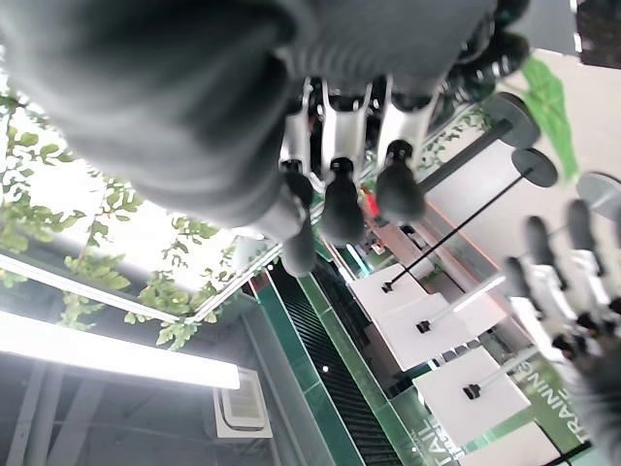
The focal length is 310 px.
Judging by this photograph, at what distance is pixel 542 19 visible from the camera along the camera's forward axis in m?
0.529

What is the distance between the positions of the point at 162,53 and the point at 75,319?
51.46 inches

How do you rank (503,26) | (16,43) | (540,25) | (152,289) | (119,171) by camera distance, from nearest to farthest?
(16,43), (119,171), (503,26), (540,25), (152,289)

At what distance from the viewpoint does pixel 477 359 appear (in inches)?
50.44

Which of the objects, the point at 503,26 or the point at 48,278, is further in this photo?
the point at 48,278

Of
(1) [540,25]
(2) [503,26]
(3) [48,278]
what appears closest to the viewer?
(2) [503,26]

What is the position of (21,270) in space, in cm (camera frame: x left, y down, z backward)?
(75.8, 5.8, -85.0)

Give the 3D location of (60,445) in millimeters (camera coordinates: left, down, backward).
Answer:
(1798, 1482, -2338)

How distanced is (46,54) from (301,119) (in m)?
0.077

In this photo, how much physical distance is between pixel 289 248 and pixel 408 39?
0.249ft

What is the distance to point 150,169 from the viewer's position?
0.208ft

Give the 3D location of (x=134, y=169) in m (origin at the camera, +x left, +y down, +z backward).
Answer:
(0.034, -0.016, -0.064)

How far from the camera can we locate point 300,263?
0.129m

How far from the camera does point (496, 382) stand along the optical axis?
1.174 m

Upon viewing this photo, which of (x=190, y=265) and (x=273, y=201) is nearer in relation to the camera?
(x=273, y=201)

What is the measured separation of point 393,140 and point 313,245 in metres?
0.051

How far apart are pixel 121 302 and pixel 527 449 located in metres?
1.388

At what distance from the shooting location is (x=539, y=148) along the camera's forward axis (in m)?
1.701

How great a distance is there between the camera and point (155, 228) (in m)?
1.071

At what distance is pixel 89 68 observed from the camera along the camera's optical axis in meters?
0.047

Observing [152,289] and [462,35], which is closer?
[462,35]

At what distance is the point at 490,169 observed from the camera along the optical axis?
2.303 metres

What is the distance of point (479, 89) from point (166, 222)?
1.079 metres
